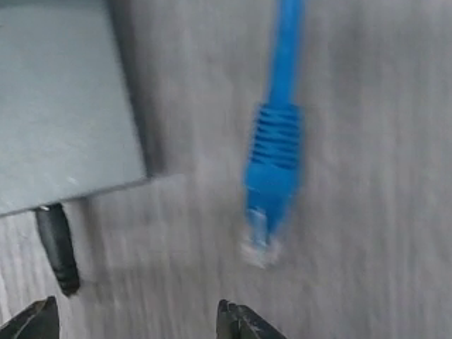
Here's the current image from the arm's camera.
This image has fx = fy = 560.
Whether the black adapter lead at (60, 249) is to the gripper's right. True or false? False
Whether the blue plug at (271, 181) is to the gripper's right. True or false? True
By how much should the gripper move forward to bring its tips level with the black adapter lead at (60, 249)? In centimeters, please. 1.4 centimeters
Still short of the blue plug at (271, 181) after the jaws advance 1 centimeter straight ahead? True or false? True
